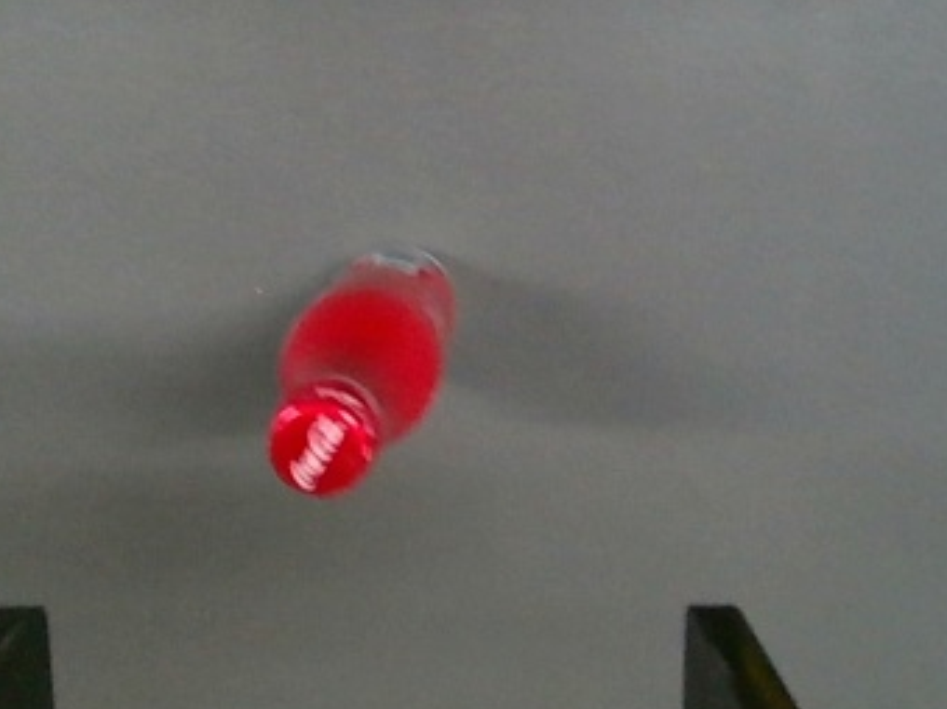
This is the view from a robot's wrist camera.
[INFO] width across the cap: 0.028m.
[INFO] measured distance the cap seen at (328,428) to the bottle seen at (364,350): 0.040m.
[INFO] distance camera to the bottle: 0.313m.
